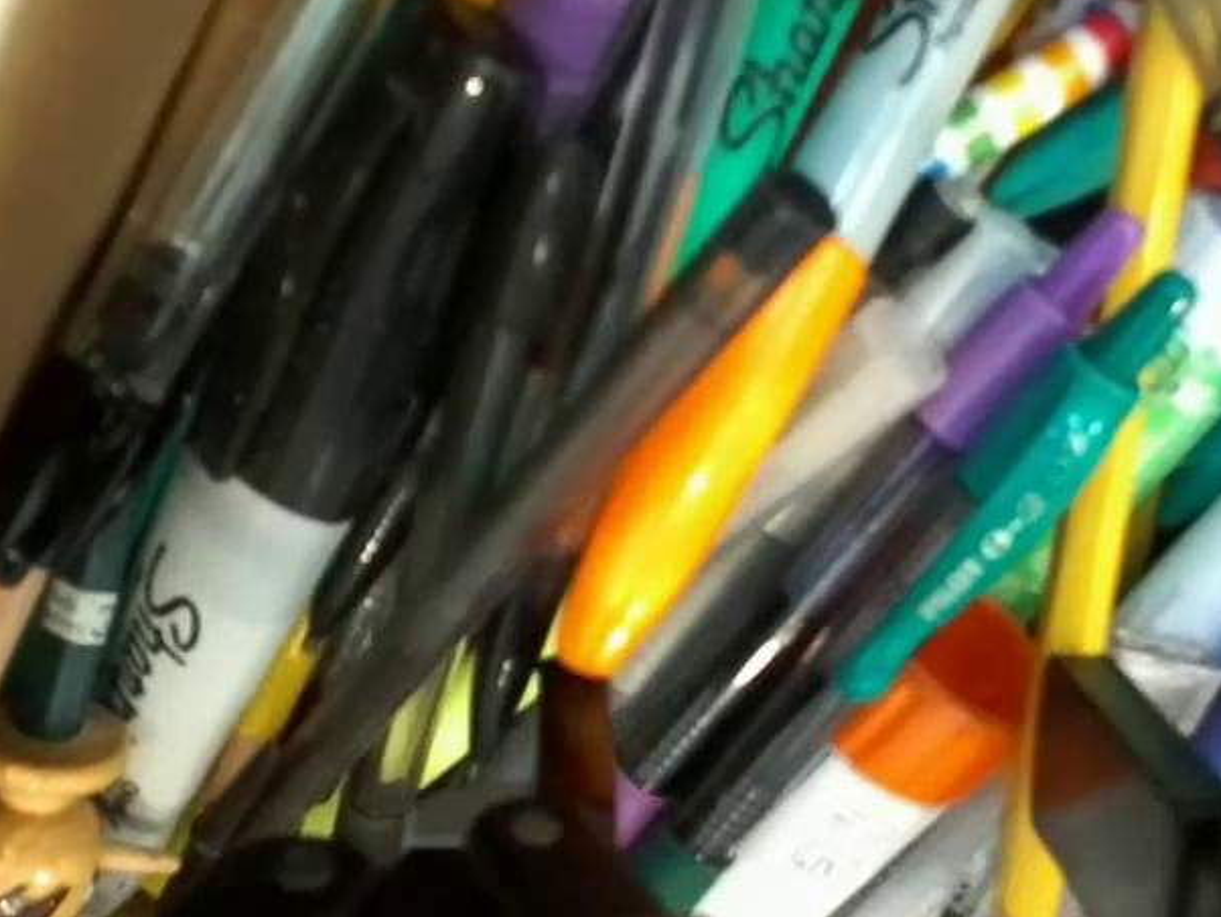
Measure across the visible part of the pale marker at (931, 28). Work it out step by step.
Real span ≈ 1.1 cm
Endpoints: (889, 5), (983, 58)
Apparent span = sqrt((983 - 889)^2 + (58 - 5)^2) = 108 px
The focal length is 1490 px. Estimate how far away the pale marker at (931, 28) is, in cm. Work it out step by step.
Depth = focal length * real span / apparent span = 1490 * 1.1 / 108 = 15.2 cm
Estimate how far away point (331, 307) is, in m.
0.134
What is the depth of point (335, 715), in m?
0.168
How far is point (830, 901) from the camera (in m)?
0.205
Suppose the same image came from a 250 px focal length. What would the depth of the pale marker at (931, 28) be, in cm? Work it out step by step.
Depth = focal length * real span / apparent span = 250 * 1.1 / 108 = 2.5 cm
